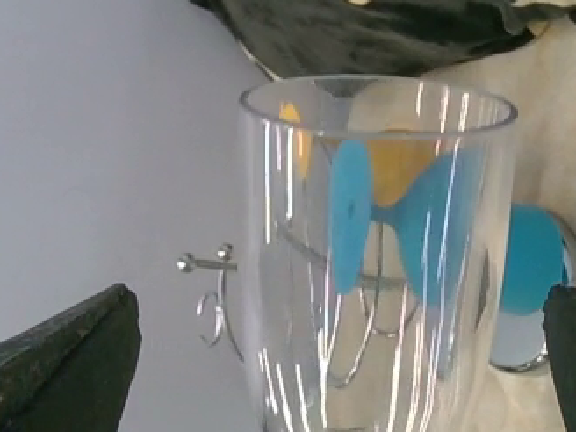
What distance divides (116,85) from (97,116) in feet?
0.154

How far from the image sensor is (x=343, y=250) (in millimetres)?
122

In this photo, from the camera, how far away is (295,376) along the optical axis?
0.442 ft

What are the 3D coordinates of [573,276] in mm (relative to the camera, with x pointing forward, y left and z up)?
(533, -229, -49)

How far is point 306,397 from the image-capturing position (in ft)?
0.446

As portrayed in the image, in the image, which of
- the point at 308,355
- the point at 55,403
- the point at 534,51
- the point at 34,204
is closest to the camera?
the point at 55,403

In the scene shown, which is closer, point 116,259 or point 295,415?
point 295,415

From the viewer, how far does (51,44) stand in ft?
2.815

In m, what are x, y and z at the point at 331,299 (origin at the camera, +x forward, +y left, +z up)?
(0.127, -0.008, -0.015)

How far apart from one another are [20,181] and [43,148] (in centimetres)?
4.8

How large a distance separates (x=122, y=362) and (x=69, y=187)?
2.593 feet

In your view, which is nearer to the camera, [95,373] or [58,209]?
[95,373]

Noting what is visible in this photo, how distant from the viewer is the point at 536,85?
0.618 metres

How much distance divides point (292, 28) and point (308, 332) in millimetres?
646

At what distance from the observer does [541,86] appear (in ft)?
2.009

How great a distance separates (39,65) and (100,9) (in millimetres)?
102

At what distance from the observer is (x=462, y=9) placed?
1.887 feet

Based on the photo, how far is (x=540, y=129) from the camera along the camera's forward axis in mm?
607

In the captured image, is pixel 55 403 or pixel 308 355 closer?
pixel 55 403

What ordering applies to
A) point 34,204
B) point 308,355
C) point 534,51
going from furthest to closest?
point 34,204 → point 534,51 → point 308,355

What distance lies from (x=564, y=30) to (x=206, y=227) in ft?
1.813

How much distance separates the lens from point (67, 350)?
0.115 metres

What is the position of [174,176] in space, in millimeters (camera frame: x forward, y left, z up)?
(943, 149, 53)
